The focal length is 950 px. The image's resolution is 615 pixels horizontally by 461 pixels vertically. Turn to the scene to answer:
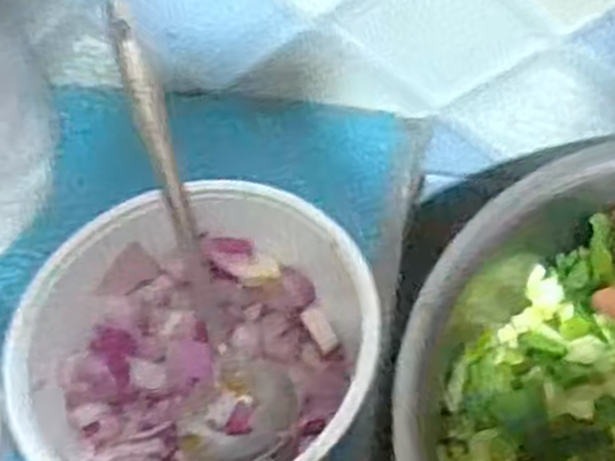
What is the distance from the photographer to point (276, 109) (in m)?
0.66

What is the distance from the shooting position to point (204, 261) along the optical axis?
19.93 inches

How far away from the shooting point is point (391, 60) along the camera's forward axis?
602mm

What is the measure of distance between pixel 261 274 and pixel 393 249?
10.7 cm

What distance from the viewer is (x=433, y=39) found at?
22.77 inches

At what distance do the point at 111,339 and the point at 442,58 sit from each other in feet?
0.85

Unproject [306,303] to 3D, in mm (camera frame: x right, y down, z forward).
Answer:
(0, 39, 518)

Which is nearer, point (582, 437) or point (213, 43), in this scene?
point (582, 437)

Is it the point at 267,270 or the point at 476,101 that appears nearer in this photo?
the point at 267,270

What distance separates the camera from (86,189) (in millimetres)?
642

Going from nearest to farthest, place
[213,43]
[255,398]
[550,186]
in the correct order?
1. [255,398]
2. [550,186]
3. [213,43]

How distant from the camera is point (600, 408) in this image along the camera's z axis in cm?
55.3

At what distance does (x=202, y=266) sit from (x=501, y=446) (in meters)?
0.20

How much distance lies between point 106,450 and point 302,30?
0.916 feet

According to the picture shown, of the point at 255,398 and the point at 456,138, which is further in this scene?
the point at 456,138

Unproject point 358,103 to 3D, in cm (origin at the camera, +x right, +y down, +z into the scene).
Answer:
(3.5, -8.6, 63.9)

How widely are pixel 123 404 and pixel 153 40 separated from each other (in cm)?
24.2

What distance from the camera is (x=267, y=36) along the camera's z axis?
24.03 inches

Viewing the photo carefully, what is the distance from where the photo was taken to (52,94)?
0.62 m

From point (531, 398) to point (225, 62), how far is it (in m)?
0.29

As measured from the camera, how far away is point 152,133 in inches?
19.73

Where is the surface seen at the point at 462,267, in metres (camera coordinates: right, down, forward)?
(0.089, 0.021, 0.538)

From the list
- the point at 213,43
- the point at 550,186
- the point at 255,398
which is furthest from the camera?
the point at 213,43
